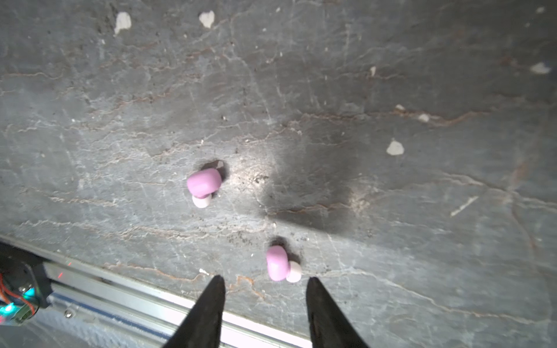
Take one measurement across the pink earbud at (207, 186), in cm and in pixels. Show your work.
Actual size ~ 1.9 cm
Edges: (191, 193), (221, 181)
Size in pixels = sqrt((221 - 191)**2 + (193 - 181)**2) = 32 px
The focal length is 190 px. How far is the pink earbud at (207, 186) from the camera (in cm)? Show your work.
Distance = focal length * actual size / size in pixels = 190 * 1.9 / 32 = 11.3 cm
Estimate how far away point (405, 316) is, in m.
0.130
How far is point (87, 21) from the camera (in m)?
0.114
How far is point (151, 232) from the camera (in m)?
0.160
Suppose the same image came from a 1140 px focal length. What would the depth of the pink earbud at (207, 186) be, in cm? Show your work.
Distance = focal length * actual size / size in pixels = 1140 * 1.9 / 32 = 67.7 cm
